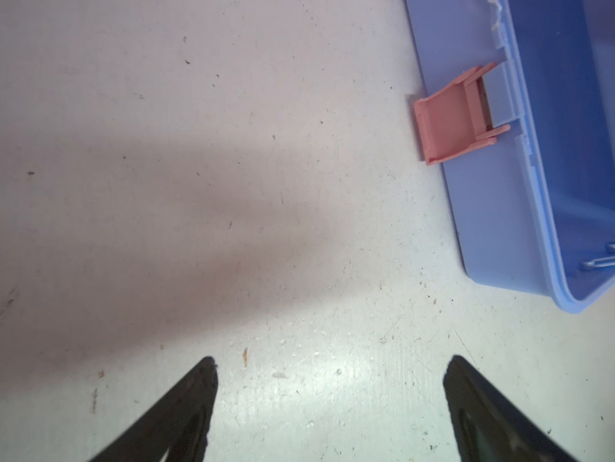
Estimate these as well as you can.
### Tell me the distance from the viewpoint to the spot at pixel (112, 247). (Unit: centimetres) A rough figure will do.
about 14 cm

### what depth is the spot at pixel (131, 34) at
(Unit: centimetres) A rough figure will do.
about 14 cm

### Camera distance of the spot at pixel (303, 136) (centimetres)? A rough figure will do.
about 17 cm

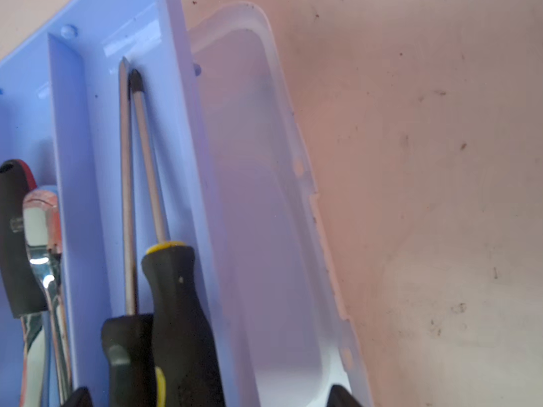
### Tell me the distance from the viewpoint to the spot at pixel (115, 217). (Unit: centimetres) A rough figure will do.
about 13 cm

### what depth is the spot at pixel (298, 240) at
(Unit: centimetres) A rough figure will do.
about 21 cm

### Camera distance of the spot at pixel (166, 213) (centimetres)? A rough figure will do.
about 12 cm

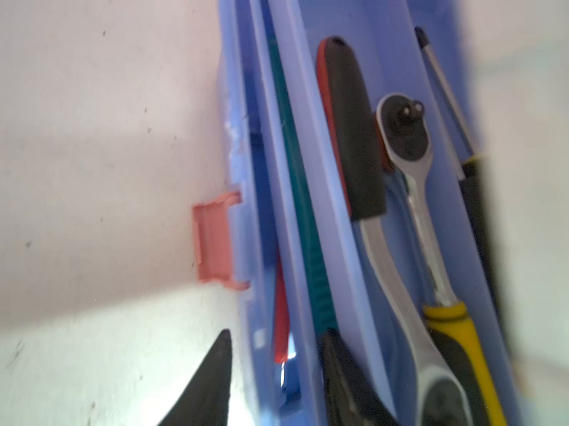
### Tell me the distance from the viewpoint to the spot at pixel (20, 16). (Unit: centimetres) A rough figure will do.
about 13 cm

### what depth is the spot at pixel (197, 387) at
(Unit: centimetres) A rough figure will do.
about 7 cm

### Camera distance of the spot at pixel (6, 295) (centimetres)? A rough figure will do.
about 12 cm

